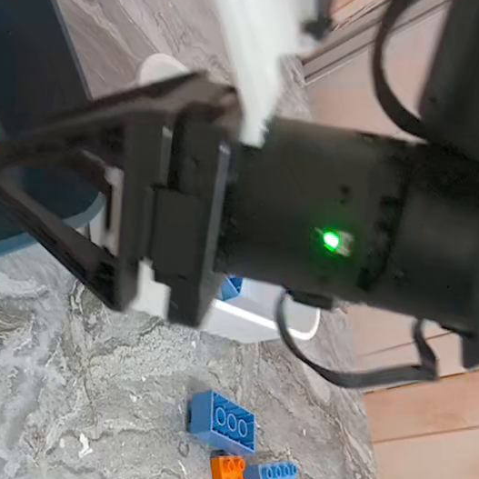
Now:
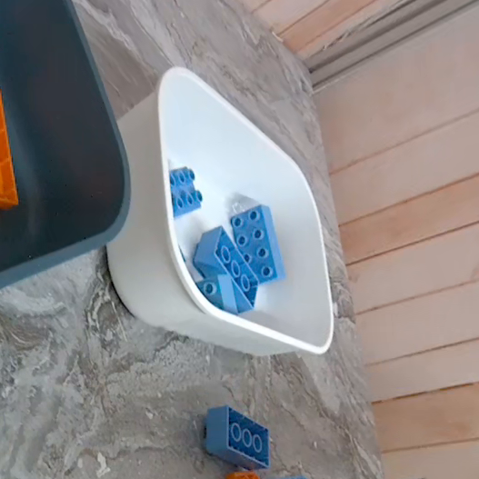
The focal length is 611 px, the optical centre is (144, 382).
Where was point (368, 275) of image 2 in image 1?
hidden
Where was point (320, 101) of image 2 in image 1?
[312, 93]
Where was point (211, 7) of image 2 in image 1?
out of view
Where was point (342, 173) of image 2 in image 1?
hidden
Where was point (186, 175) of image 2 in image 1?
hidden
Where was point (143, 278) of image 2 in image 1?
hidden
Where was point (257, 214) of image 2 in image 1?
hidden
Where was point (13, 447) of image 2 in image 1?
out of view
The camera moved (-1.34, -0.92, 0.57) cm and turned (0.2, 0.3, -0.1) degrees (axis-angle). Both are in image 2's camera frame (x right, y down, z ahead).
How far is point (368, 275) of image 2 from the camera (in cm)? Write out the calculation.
Same point in image 1: hidden, so can't triangulate
Depth by eye ≈ 85.3 cm
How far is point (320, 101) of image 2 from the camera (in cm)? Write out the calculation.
Same point in image 1: (312, 93)
Lens distortion: small, but non-square pixels can throw off triangulation
Depth by eye ≈ 88.2 cm
